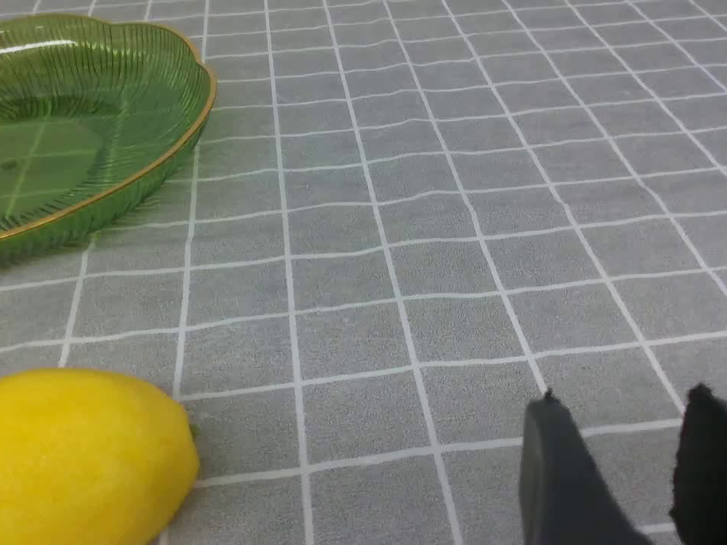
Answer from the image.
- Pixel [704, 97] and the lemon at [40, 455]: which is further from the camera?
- Pixel [704, 97].
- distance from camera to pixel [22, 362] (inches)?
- 11.3 inches.
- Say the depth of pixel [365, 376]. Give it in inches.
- 10.8 inches.
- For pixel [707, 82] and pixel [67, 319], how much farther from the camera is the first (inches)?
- 5.5 inches.
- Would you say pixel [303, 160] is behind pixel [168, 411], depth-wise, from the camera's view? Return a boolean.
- True
